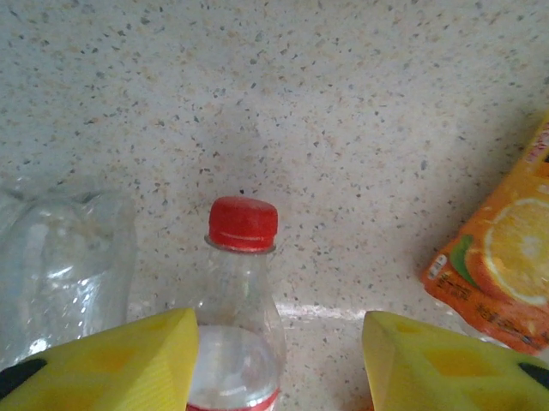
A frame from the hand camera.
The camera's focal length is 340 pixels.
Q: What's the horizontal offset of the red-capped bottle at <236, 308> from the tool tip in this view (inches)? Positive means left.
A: +1.0
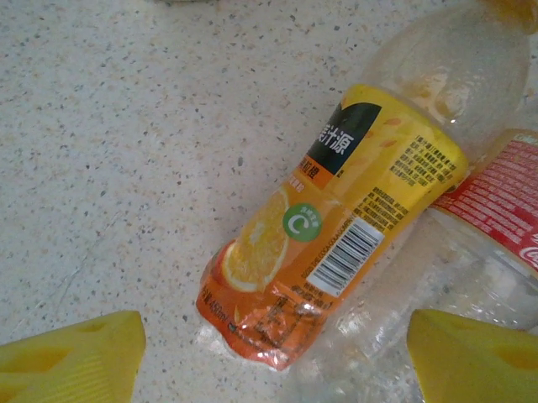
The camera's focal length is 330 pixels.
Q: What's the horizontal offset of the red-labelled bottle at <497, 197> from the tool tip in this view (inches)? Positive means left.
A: -3.4
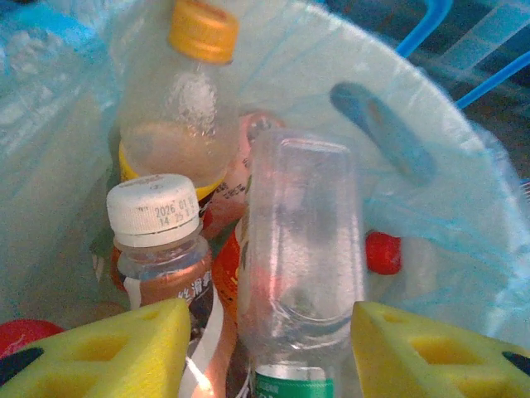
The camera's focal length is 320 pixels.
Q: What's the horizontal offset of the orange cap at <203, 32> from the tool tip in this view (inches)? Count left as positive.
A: +1.1
